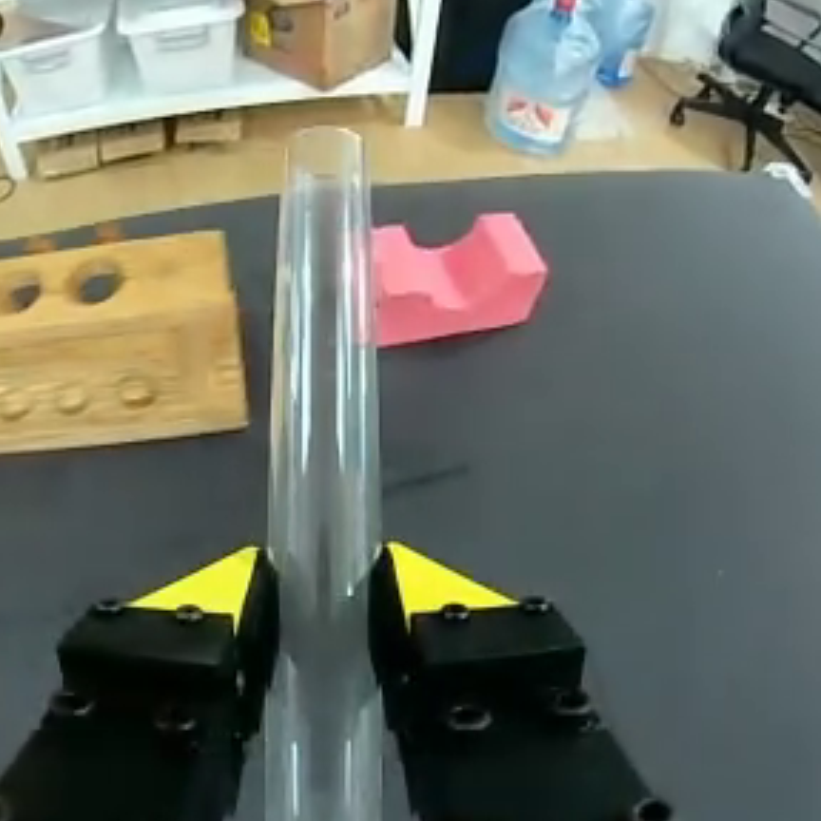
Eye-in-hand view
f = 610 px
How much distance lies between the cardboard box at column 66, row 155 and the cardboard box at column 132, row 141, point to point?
190 millimetres.
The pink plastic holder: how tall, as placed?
39 millimetres.
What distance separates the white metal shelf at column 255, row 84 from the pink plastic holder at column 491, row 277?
1353 millimetres.
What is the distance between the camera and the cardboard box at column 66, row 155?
1470 millimetres.
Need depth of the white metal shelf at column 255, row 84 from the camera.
1445 millimetres.
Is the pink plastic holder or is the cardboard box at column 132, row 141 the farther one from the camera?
The cardboard box.
